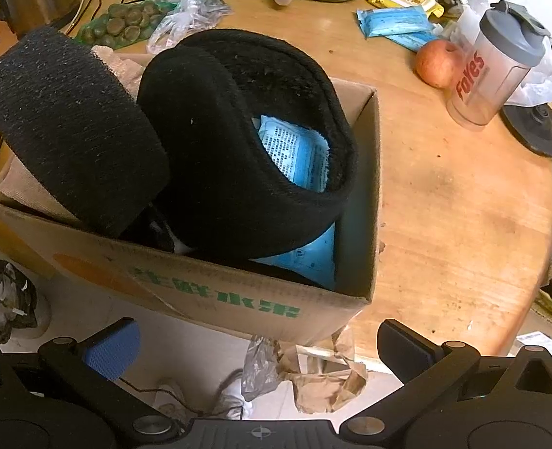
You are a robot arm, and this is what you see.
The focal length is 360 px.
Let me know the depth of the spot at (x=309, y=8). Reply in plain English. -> The camera sees the spot at (x=309, y=8) at a depth of 54.8 cm.
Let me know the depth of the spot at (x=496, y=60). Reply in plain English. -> The camera sees the spot at (x=496, y=60) at a depth of 34.0 cm.
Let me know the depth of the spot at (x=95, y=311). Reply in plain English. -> The camera sees the spot at (x=95, y=311) at a depth of 101.1 cm.
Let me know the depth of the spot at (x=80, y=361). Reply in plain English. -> The camera sees the spot at (x=80, y=361) at a depth of 7.9 cm.
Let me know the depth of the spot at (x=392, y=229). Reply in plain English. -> The camera sees the spot at (x=392, y=229) at a depth of 38.0 cm.
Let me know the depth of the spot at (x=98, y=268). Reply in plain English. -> The camera sees the spot at (x=98, y=268) at a depth of 23.4 cm.
